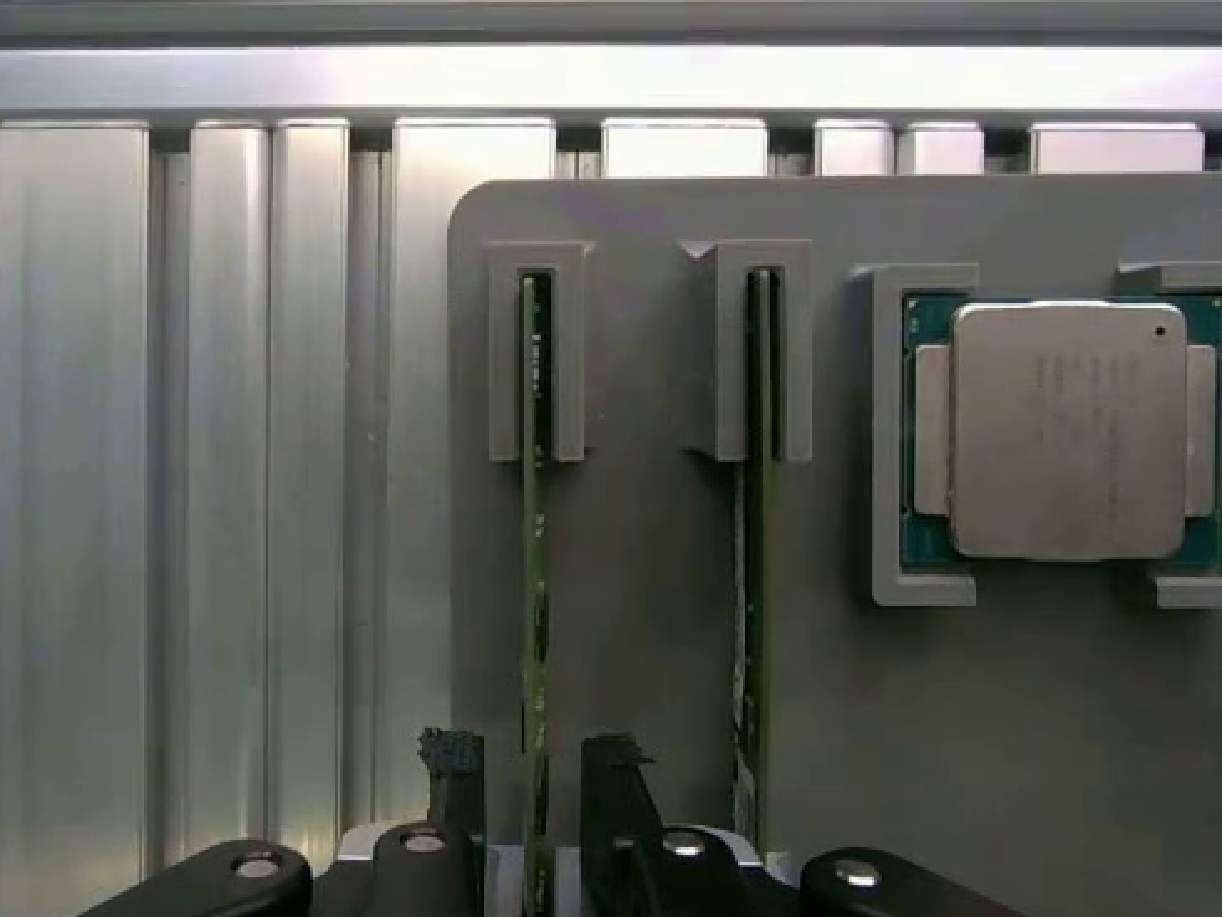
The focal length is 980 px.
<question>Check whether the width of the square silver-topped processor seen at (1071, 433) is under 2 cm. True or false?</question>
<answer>False.</answer>
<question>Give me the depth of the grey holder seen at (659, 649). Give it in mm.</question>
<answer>Estimated at 178 mm.</answer>
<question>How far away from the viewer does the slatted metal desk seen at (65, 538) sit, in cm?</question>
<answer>19.2 cm or so.</answer>
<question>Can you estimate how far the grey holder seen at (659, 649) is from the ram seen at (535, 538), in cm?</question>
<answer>Around 3.6 cm.</answer>
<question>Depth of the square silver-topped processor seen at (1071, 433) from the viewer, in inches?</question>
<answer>Maybe 6.3 in.</answer>
